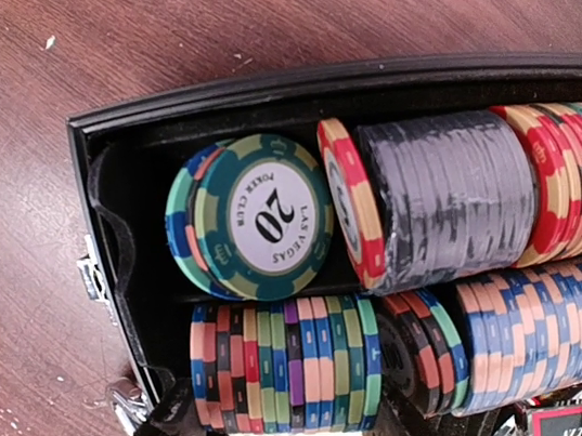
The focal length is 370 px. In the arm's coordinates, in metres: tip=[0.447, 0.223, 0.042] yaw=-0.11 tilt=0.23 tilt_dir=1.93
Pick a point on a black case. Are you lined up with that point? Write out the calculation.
Black case: pixel (131, 147)
Where the gripper would land: (283, 395)
Error right in the picture: about -0.037 m
Error up in the picture: about 0.067 m
Picture right, in the arm's axes = (cos(yaw), sin(yaw)) = (cos(-0.11), sin(-0.11)) = (0.994, -0.110)
Picture up, in the arm's axes = (-sin(yaw), cos(yaw)) = (0.110, 0.994)
Move = error right * picture right + error up * picture up = -0.037 * (0.994, -0.110) + 0.067 * (0.110, 0.994) = (-0.029, 0.071) m
New position = tip + move = (0.447, 0.223) + (-0.029, 0.071) = (0.418, 0.294) m
Length of the move = sqrt((-0.029)^2 + 0.071^2) = 0.077 m
Lined up (within 0.02 m)? 0.077 >= 0.02, so no
